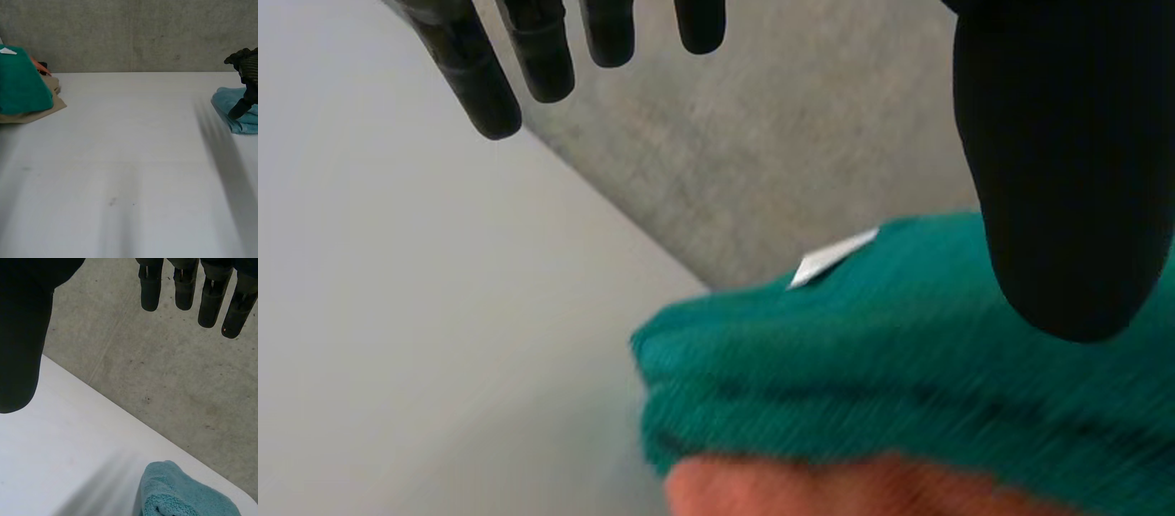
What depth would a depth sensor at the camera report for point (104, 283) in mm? approx. 687 millimetres
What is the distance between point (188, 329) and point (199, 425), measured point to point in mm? approx. 297 millimetres
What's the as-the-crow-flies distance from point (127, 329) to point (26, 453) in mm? approx. 472 millimetres
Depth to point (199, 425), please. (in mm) approx. 644 millimetres
